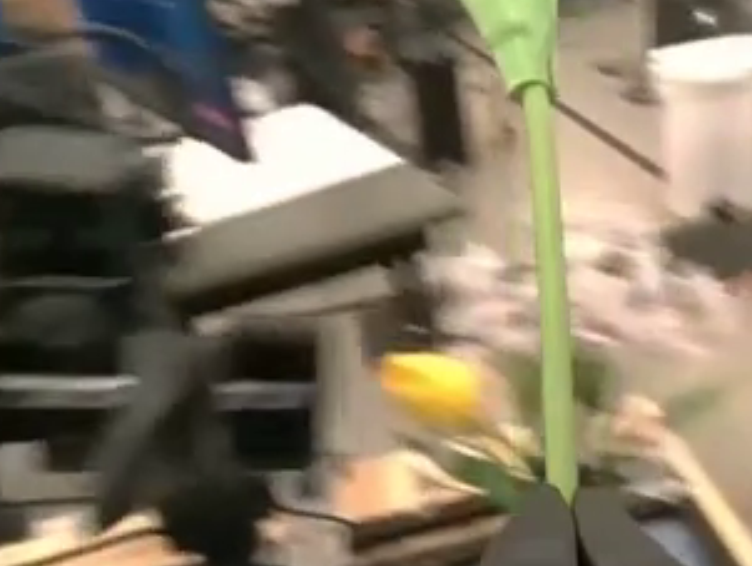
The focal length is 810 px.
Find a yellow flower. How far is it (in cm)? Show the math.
Location: (427, 377)
Edges: (387, 392), (481, 392)
Size in pixels = 481 - 387 = 94 px
True size ≈ 4.2 cm
Depth = focal length * true size / size in pixels = 810 * 4.2 / 94 = 36.2 cm
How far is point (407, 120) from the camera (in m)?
3.745
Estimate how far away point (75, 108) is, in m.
0.317
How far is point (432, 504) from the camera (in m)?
0.727
